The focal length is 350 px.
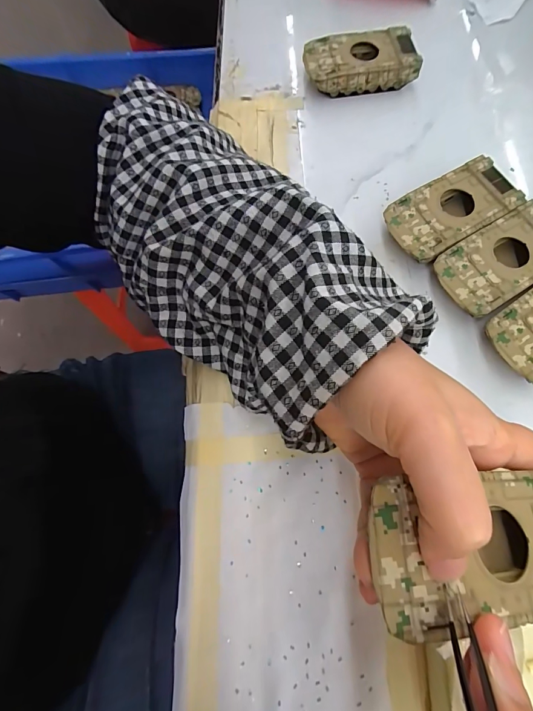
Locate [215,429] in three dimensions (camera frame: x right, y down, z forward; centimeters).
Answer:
(-2.8, 4.4, 22.9)

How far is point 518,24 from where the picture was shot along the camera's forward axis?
302 mm

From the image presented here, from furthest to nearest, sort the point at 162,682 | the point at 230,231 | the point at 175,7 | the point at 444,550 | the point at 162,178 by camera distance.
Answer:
the point at 175,7
the point at 162,682
the point at 162,178
the point at 230,231
the point at 444,550

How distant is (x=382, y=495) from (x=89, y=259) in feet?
1.59

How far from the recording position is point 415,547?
0.12 meters

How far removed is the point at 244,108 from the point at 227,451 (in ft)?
0.93

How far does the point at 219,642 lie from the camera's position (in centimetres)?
20.0

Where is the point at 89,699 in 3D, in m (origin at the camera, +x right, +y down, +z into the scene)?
(-0.144, 0.290, 0.352)

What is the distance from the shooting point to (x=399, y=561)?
0.393ft

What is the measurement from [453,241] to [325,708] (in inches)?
10.73

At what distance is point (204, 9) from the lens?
75.5 centimetres

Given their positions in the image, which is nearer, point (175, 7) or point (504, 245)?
point (504, 245)

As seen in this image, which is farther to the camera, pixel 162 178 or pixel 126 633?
pixel 126 633

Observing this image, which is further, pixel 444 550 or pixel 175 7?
pixel 175 7

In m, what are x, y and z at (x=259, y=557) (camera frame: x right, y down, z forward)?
(-0.001, 0.111, 0.208)

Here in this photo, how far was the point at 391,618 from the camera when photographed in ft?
0.37

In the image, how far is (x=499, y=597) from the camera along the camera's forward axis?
0.390 ft

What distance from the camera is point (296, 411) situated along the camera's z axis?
0.14 m

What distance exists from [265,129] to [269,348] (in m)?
0.24

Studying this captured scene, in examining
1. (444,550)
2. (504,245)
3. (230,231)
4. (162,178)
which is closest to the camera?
(444,550)

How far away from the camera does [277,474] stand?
218 mm

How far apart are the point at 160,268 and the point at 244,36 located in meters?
0.77

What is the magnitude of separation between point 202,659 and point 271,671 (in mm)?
36
